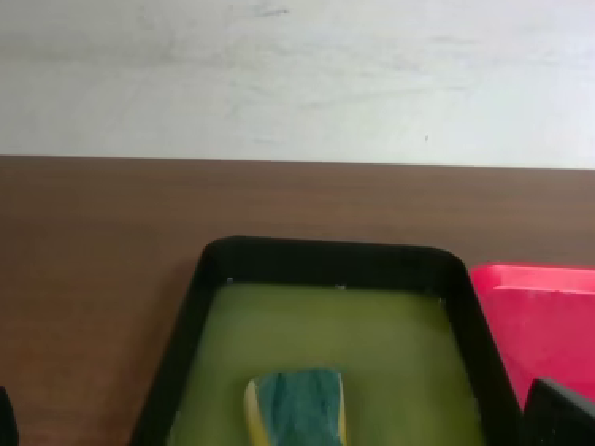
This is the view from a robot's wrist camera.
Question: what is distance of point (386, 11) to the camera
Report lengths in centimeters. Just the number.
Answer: 55.8

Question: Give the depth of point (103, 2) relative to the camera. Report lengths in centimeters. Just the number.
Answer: 56.0

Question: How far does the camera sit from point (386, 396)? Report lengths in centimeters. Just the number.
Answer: 31.1

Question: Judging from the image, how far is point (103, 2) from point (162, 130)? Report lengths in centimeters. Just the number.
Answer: 15.6

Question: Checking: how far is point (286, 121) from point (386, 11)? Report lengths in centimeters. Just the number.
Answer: 16.3

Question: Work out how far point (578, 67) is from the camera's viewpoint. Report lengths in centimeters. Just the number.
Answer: 58.0

